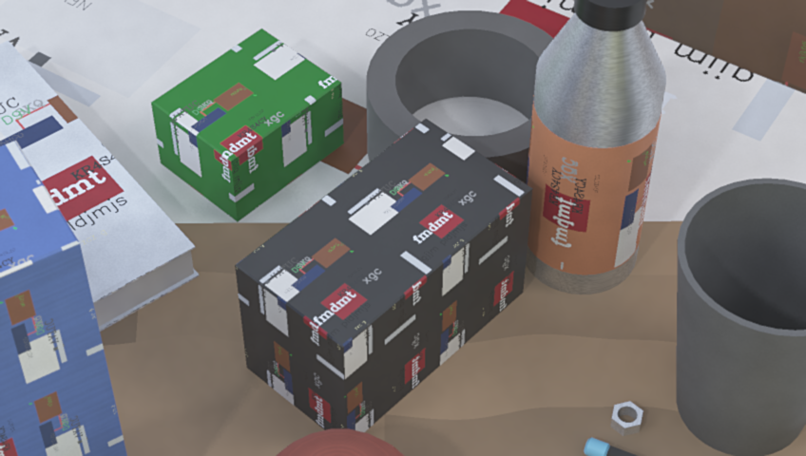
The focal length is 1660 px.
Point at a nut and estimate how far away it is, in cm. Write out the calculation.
Pixel: (629, 411)
Edges: (623, 435), (630, 401)
Span in pixels = √((630 - 623)² + (435 - 401)²) = 35 px
Actual span ≈ 1.6 cm
Depth = focal length × actual span / span in pixels = 1660 × 1.6 / 35 = 75.9 cm
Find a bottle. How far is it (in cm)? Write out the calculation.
Pixel: (593, 146)
Edges: (530, 139), (654, 151)
Span in pixels = √((654 - 530)² + (151 - 139)²) = 125 px
Actual span ≈ 5.5 cm
Depth = focal length × actual span / span in pixels = 1660 × 5.5 / 125 = 73.0 cm
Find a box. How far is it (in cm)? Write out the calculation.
Pixel: (249, 123)
Edges: (176, 175), (321, 68)
Span in pixels = √((321 - 176)² + (175 - 68)²) = 180 px
Actual span ≈ 9.1 cm
Depth = focal length × actual span / span in pixels = 1660 × 9.1 / 180 = 83.9 cm
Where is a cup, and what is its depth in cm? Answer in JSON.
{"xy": [758, 284], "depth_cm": 73.7}
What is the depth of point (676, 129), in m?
0.868
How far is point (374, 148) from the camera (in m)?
0.826
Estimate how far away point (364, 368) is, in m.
0.704
